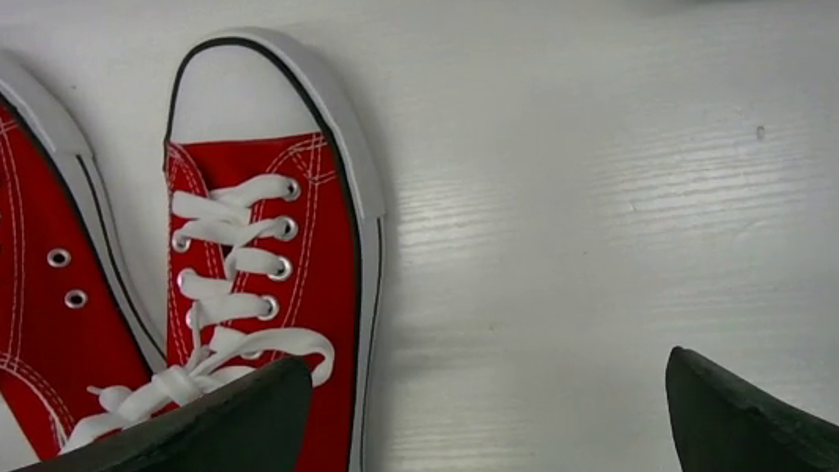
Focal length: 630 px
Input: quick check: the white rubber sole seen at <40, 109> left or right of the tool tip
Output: Left.
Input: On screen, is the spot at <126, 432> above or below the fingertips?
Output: Below.
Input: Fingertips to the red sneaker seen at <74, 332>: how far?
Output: 8.2in.
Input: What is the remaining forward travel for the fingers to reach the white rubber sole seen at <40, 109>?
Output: 6.5in.
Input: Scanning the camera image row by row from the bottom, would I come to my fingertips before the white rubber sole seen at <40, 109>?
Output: Yes.
